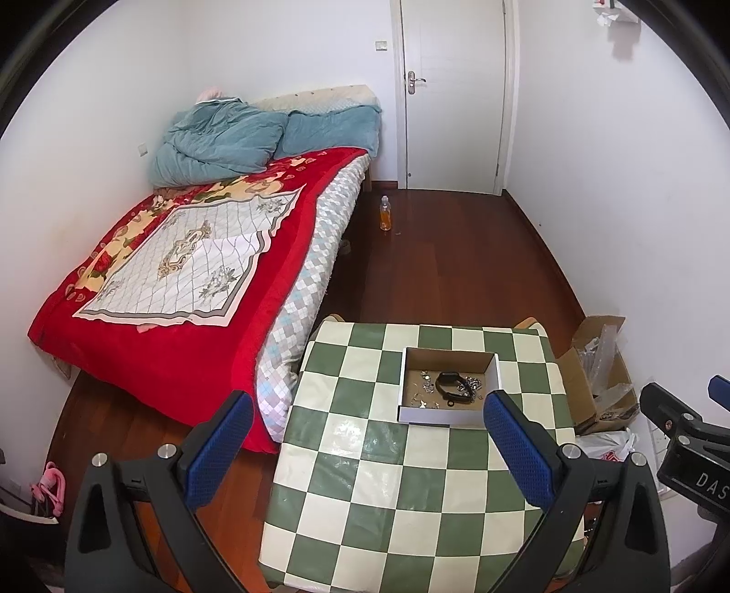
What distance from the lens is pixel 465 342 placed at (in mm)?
591

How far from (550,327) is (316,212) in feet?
3.861

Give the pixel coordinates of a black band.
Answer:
(452, 386)

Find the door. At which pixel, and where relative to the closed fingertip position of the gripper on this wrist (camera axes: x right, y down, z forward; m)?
[452,91], offset (0.644, -1.685, 1.443)

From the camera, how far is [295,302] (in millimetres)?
695

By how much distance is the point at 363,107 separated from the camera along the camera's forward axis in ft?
5.401

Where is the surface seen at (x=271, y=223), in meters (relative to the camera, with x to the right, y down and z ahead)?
(-0.336, -0.302, 0.907)

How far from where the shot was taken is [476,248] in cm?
160.3

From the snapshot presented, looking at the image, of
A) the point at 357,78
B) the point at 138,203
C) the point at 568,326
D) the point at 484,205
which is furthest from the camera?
the point at 484,205

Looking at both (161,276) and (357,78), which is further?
(357,78)

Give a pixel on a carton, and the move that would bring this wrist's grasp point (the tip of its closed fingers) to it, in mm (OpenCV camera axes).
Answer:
(598,365), offset (889, 181, 658)

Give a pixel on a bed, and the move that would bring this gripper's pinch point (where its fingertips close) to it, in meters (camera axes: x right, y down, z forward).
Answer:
(182,283), offset (-0.588, -0.118, 0.617)

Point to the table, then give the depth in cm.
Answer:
[411, 493], 38.5 cm

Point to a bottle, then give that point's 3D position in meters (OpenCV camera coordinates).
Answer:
(386, 213), at (0.119, -0.608, 1.700)

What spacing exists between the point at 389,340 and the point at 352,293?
0.780m

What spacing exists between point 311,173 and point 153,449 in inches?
59.35

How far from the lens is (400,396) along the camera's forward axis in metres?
0.442

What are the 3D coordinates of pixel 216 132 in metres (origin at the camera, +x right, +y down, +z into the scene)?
(-1.073, -1.259, 1.474)

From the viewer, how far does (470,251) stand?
158.3 centimetres

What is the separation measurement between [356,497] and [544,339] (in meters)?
0.541

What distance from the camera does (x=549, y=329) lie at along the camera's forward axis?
114.1 centimetres

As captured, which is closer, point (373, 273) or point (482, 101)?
point (373, 273)

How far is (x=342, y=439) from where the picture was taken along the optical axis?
460 millimetres
